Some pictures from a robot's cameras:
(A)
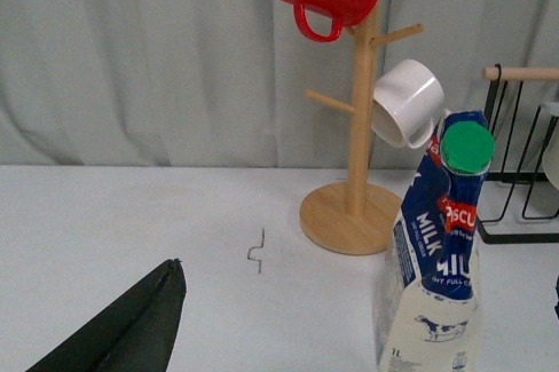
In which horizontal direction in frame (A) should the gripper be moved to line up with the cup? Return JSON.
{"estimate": "right"}
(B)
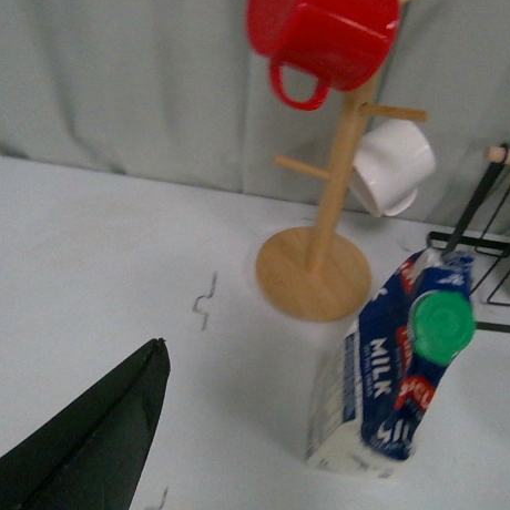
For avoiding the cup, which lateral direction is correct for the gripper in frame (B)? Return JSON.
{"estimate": "left"}
